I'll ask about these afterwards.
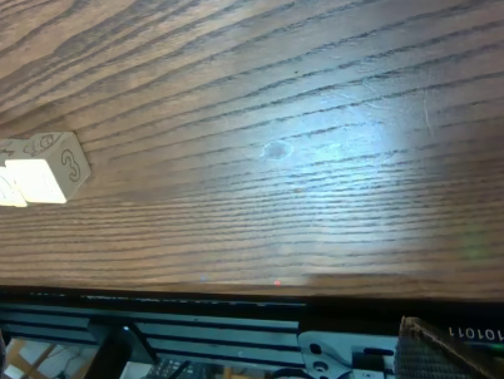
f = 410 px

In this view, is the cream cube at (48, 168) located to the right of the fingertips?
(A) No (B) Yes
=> A
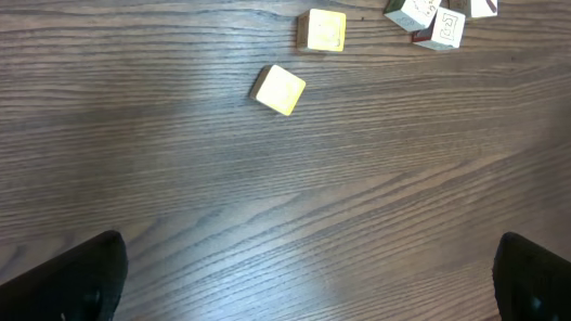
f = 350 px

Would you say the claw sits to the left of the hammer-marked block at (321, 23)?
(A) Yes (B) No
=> A
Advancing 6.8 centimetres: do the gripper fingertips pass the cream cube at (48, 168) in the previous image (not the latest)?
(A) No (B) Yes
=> A
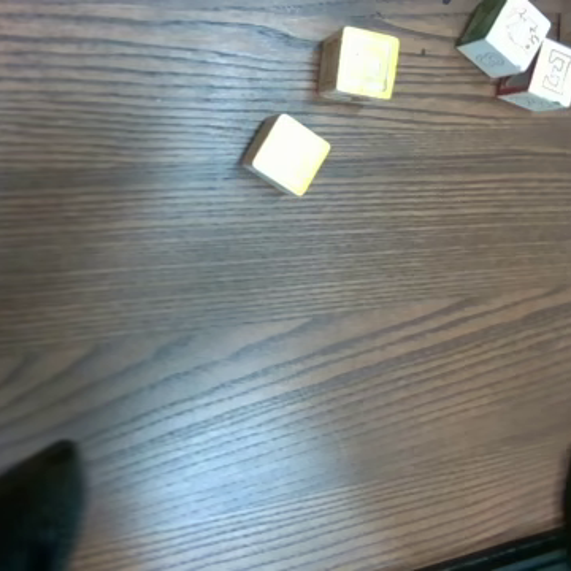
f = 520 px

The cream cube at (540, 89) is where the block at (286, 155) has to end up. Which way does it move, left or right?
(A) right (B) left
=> A
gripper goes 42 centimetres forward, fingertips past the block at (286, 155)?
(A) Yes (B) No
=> A
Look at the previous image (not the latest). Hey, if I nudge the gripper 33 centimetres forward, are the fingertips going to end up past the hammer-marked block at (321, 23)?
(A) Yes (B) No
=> A
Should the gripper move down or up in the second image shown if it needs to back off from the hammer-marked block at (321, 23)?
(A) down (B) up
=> A
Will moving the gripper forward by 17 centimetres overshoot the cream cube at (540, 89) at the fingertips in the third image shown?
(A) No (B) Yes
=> A
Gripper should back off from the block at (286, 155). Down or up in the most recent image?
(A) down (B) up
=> A
